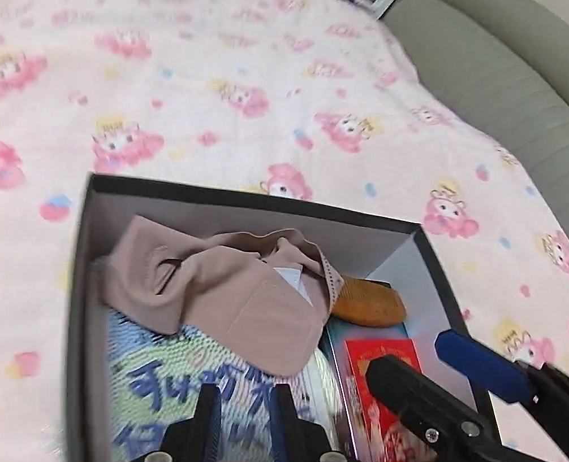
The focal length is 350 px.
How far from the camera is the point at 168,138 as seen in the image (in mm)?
382

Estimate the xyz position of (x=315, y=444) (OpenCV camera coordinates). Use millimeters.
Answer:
(10, 55, 79)

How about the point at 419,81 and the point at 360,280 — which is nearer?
the point at 360,280

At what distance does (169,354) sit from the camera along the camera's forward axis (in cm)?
21.5

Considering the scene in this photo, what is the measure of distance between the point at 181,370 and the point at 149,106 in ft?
1.103

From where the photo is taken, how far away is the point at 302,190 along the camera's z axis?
40.6cm

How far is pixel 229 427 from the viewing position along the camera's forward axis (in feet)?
0.654

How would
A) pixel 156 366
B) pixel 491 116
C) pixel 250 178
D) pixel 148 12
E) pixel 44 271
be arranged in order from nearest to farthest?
pixel 156 366, pixel 44 271, pixel 250 178, pixel 148 12, pixel 491 116

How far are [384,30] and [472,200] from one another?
739 millimetres

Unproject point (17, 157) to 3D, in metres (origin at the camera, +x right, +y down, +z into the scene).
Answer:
(-0.266, -0.092, 0.278)

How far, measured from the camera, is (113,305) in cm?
21.2

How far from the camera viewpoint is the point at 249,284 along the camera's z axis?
10.20 inches

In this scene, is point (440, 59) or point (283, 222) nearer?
point (283, 222)

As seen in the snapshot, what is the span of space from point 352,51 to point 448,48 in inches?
14.14

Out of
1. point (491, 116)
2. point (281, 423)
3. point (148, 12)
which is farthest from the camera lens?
point (491, 116)

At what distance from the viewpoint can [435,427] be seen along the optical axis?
0.313ft

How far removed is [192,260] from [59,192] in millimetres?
169

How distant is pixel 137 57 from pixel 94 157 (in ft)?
0.681

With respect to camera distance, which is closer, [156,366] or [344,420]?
[156,366]

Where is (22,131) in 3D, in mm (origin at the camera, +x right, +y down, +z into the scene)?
(-279, -129, 295)

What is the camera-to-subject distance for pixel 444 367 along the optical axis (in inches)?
11.03

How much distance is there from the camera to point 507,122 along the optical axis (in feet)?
2.182

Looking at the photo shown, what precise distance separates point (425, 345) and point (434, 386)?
0.224 m
